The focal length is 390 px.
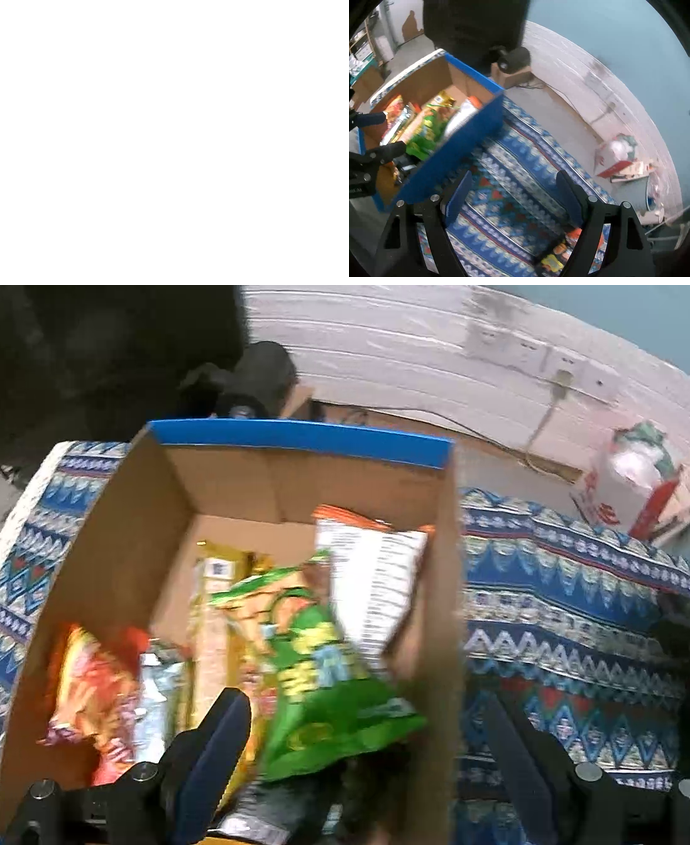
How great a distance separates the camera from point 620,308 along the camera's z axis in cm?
46.7

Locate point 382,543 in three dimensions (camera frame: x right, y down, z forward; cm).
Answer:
(2.5, -1.4, 25.5)

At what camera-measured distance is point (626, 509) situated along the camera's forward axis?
609mm

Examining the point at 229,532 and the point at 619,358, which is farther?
the point at 619,358

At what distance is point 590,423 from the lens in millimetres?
712

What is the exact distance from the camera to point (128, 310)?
1.482ft

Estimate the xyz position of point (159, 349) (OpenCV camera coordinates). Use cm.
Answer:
(-34.2, -39.9, 56.4)

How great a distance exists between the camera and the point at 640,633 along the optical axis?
278 millimetres

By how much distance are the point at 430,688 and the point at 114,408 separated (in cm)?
65.3

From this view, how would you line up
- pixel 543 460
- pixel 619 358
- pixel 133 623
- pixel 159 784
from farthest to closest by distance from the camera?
pixel 543 460 > pixel 619 358 > pixel 133 623 > pixel 159 784

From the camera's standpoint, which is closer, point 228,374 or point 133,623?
point 133,623

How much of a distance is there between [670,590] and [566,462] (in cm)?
65.3

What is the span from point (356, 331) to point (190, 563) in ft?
2.234

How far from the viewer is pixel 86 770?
197 mm

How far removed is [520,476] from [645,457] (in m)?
0.333

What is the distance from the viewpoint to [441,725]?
16.2 centimetres

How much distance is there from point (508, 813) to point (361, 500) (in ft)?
0.809

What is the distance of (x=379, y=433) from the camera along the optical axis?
0.757 ft

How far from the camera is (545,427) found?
0.777 meters

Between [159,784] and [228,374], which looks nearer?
[159,784]

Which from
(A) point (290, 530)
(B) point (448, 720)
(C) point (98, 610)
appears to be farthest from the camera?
(A) point (290, 530)

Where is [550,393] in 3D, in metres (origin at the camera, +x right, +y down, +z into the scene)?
(0.445, -0.385, 0.699)

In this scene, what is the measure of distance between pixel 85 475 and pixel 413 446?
0.377 m
